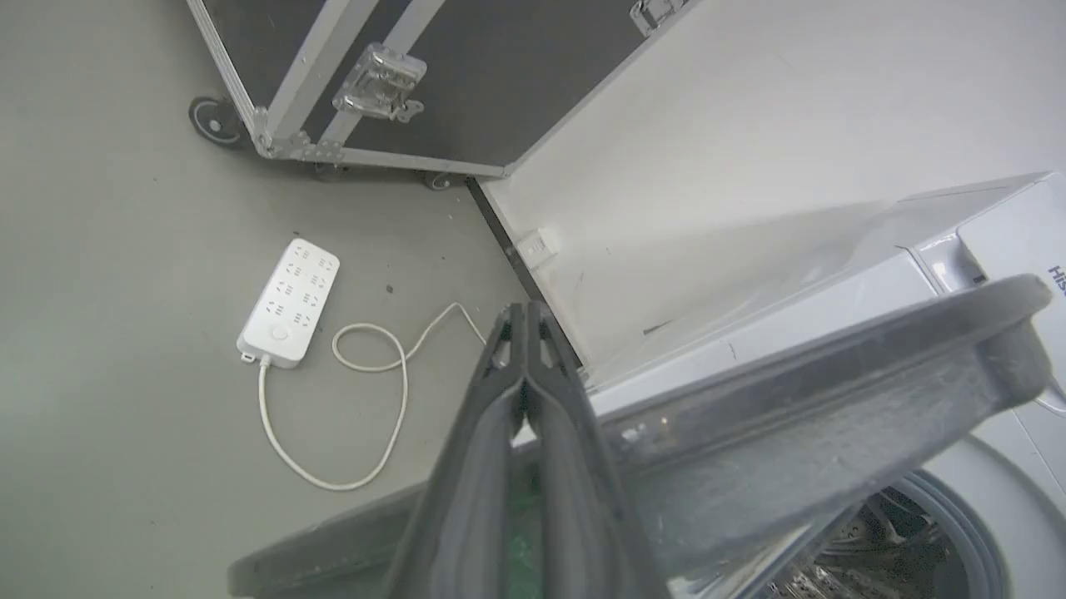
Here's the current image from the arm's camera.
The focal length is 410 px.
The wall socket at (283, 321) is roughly ten centimetres across.
